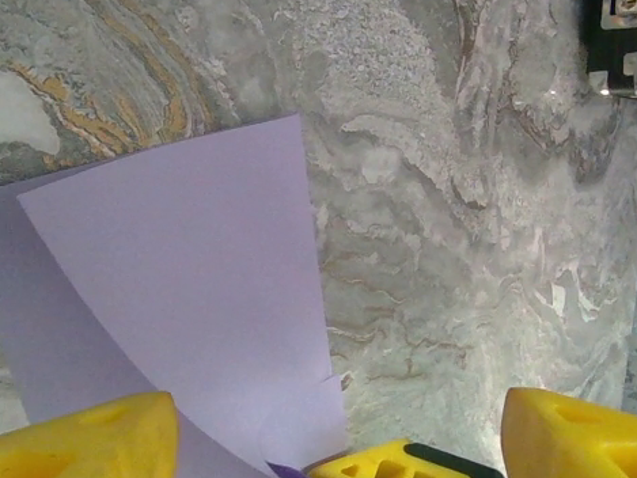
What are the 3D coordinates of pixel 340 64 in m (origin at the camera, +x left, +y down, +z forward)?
(-0.008, -0.062, 0.187)

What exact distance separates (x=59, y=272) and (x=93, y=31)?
0.191ft

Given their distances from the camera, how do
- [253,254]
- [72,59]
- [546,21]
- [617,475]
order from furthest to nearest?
[546,21] → [253,254] → [72,59] → [617,475]

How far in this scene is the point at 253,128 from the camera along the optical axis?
0.164 meters

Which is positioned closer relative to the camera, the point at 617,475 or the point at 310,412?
the point at 617,475

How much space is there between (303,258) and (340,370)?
5.3 centimetres

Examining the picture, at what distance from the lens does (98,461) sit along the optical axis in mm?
69

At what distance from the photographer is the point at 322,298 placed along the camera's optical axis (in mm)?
199

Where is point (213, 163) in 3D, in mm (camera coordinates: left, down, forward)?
(31, -22, 156)

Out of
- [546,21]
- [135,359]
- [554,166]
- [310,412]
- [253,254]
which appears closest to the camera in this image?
[135,359]

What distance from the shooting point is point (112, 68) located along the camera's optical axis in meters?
0.131

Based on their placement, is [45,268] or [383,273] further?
[383,273]

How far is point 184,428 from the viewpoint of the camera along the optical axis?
0.163 metres

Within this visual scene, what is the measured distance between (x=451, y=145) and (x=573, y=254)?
0.649 ft

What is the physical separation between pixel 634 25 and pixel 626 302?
12.00 inches

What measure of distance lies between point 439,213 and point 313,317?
8.8cm

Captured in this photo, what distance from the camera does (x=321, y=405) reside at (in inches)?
8.16

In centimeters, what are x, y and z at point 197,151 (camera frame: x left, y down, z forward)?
(3.4, -2.5, 15.1)

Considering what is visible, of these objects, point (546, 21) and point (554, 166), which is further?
point (554, 166)

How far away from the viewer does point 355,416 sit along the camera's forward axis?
22.4cm

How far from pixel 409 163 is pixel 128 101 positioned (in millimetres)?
126

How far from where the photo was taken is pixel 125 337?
0.475 feet

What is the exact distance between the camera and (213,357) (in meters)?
0.167
